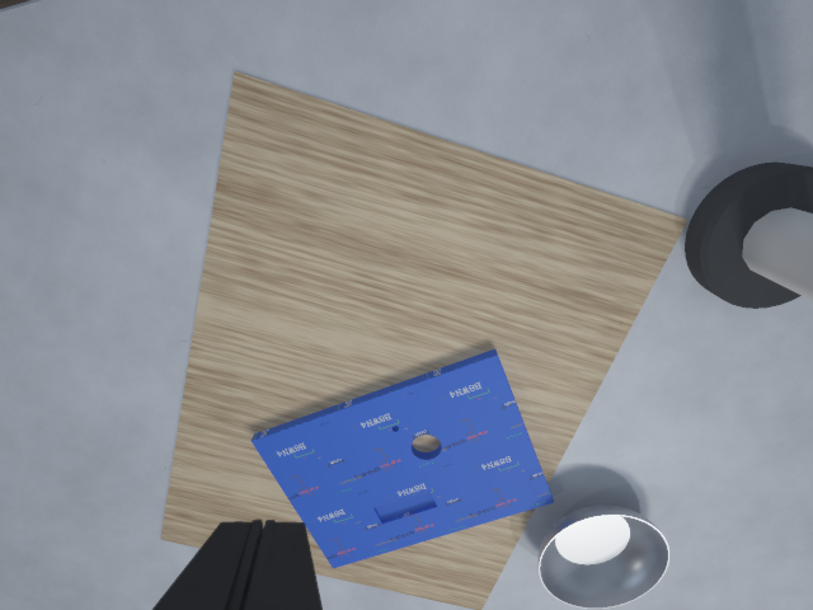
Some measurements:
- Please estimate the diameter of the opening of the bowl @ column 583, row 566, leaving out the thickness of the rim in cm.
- roughly 10 centimetres
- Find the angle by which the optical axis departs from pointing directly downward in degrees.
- roughly 22 degrees
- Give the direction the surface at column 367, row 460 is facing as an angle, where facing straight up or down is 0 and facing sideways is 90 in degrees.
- roughly 0 degrees
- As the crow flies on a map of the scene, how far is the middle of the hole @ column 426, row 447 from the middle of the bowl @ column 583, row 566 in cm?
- roughly 17 centimetres
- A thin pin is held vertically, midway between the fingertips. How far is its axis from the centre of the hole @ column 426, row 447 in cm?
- roughly 16 centimetres
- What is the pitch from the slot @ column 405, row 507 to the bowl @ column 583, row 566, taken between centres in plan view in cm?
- roughly 16 centimetres
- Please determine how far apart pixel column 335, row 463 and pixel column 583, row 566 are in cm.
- roughly 24 centimetres
